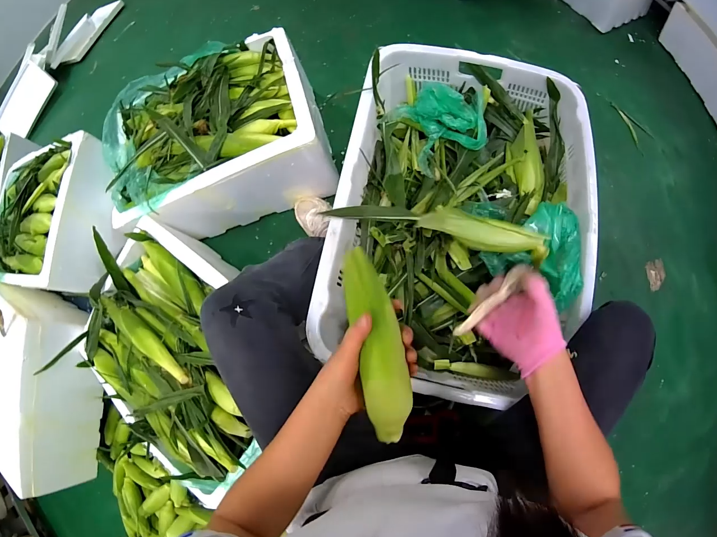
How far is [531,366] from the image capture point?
1.228 ft

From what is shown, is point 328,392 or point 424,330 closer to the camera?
point 328,392

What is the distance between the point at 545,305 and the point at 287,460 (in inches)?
14.25

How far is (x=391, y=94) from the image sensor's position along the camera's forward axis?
74.5 centimetres

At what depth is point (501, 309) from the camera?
46.9 centimetres

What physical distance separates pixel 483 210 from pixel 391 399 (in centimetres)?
41.7

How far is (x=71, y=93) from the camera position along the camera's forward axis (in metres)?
1.43

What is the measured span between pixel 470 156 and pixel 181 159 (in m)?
0.68

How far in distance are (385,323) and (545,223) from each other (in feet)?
1.21

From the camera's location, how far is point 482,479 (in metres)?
0.34

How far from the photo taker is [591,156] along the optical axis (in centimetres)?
53.5

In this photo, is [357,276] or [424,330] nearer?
[357,276]

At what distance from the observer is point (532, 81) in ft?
2.01

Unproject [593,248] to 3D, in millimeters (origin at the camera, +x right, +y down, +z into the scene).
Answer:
(424, -39, 511)

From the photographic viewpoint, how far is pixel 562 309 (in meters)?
0.53

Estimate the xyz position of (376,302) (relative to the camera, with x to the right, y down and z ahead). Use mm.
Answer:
(20, 37, 375)

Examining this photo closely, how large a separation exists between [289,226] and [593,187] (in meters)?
0.83

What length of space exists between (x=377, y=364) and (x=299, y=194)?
0.67m

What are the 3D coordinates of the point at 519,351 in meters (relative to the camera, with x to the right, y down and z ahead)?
(0.204, 0.100, 0.387)

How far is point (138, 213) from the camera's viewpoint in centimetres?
73.6

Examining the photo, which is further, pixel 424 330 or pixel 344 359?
pixel 424 330
